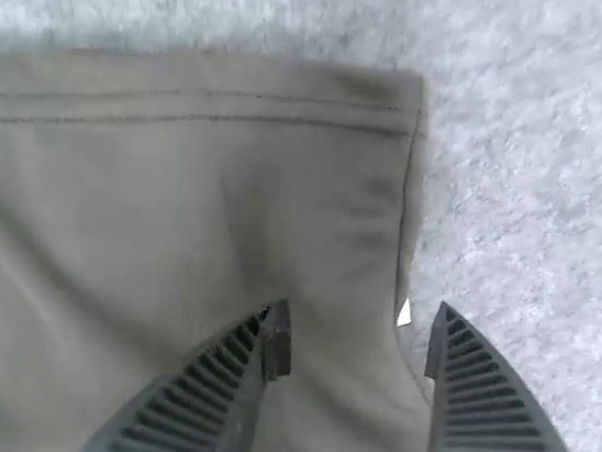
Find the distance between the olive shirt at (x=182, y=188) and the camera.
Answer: I'd say 16.7 cm.
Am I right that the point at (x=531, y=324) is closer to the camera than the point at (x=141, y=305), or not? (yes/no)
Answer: no
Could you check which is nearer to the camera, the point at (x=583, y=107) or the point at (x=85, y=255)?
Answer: That would be the point at (x=85, y=255).
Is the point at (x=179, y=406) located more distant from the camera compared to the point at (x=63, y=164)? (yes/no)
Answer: no
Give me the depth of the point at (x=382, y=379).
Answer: Approximately 17.6 cm.
